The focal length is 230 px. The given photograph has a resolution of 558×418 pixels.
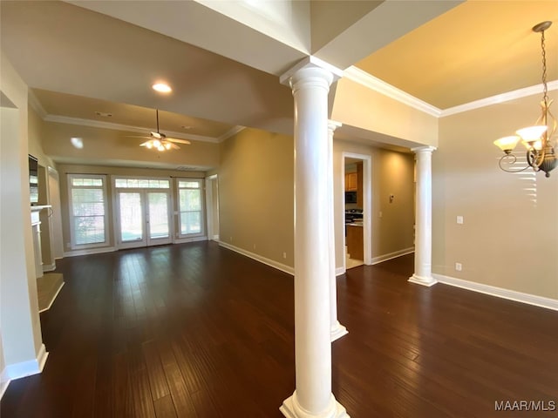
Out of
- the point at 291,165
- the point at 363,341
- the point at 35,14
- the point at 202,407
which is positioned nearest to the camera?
the point at 35,14

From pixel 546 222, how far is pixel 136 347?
5.12 m

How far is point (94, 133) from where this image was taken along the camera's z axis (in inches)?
219

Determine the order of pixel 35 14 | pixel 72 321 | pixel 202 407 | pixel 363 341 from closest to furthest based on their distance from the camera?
pixel 35 14, pixel 202 407, pixel 363 341, pixel 72 321

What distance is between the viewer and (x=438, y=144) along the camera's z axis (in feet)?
12.8

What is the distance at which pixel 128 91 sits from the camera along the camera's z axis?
2.05 metres

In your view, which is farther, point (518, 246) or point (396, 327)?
point (518, 246)

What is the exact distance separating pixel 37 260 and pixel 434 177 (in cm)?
710

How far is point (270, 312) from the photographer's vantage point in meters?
3.07

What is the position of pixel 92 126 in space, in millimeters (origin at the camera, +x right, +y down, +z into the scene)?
(-4456, -1972, 5535)

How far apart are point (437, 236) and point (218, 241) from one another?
6421 mm

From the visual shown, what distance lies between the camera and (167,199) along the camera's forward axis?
7.96 m

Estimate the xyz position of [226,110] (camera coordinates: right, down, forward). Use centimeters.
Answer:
(-56, -106, 247)

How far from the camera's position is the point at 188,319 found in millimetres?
2930

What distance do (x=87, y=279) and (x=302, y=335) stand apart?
4.81 m

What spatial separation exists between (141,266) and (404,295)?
5.31 meters

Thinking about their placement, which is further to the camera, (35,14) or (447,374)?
(447,374)

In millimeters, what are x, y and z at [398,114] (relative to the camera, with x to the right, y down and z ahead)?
(1605, -1266, 3096)

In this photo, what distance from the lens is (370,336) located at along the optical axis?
8.25 feet

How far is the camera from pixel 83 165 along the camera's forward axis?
6.51 m

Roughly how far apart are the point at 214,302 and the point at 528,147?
4021 millimetres

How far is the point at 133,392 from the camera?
1.83m

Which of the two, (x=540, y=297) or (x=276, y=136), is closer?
(x=540, y=297)
